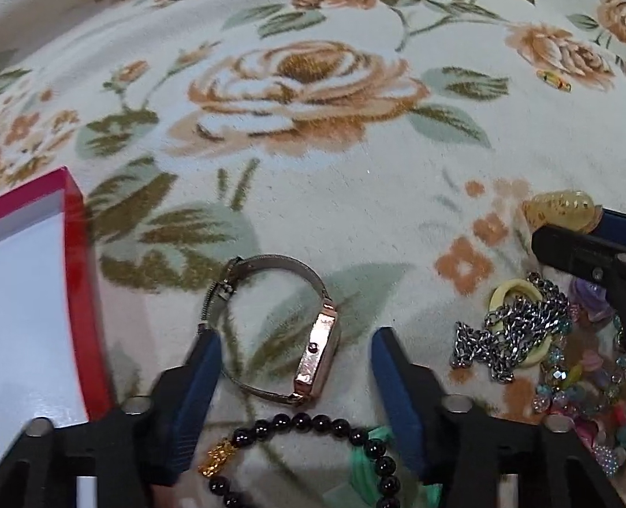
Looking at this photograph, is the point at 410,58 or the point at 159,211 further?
the point at 410,58

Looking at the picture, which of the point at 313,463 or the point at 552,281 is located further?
the point at 552,281

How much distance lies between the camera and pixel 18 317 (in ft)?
0.46

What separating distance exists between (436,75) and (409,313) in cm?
16.8

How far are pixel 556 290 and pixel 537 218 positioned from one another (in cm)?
3.6

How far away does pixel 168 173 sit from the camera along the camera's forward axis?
181mm

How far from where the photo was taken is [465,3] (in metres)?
0.28

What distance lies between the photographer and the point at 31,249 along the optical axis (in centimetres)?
15.8

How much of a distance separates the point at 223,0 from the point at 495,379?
1.158ft

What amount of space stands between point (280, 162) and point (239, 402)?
117 mm

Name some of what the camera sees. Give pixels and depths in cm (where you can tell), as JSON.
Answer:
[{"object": "silver chain", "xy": [503, 338]}, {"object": "rose-gold watch", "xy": [290, 330], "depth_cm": 14.2}, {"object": "green hair tie", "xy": [406, 503]}, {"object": "black bead bracelet", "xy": [308, 480]}]

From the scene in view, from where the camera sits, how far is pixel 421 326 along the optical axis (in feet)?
0.46

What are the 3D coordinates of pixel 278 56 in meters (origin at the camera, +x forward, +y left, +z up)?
(0.220, 0.023, 0.137)

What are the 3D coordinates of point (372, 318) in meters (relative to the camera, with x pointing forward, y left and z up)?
(0.143, -0.025, -0.026)

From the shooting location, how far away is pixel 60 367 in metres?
0.13

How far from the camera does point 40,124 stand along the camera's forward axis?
209mm

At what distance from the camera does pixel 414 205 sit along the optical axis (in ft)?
0.54

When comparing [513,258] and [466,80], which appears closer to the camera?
[513,258]
